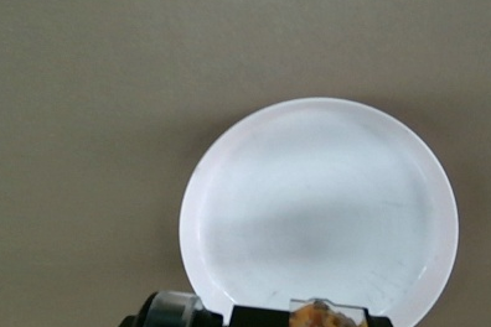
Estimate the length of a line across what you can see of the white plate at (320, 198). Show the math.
Real size ≈ 18.1 cm
Edges: (184, 200), (457, 224)
Size in pixels = √((457 − 184)² + (224 − 200)²) = 274 px
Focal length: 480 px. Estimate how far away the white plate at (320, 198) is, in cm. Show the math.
Depth = focal length × real size ÷ size in pixels = 480 × 18.1 ÷ 274 = 31.7 cm
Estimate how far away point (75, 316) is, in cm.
35.3
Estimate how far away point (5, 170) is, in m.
0.33
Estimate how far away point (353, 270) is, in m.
0.34
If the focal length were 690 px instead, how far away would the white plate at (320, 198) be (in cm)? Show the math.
Depth = focal length × real size ÷ size in pixels = 690 × 18.1 ÷ 274 = 45.6 cm
